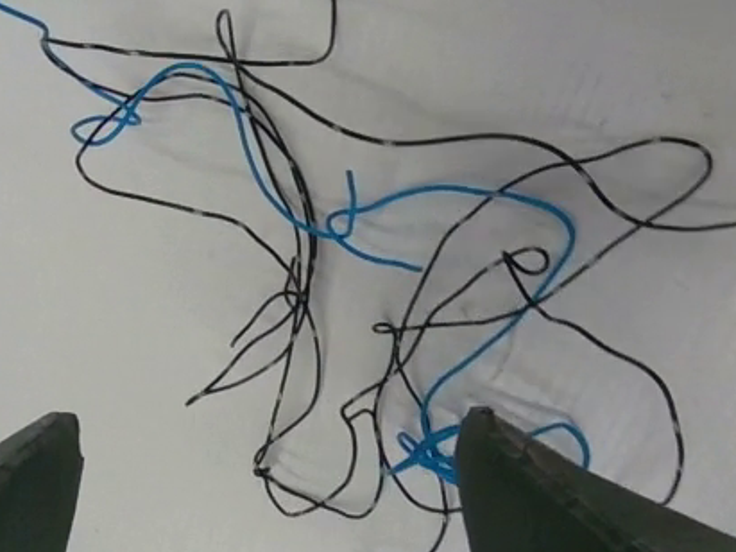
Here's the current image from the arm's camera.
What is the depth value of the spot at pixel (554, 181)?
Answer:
24.9 centimetres
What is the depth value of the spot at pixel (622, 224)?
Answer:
24.4 centimetres
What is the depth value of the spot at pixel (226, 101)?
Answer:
28.1 centimetres
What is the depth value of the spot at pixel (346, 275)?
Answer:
27.6 centimetres
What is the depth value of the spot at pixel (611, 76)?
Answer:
23.9 centimetres
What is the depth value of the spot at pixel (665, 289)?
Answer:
24.3 centimetres
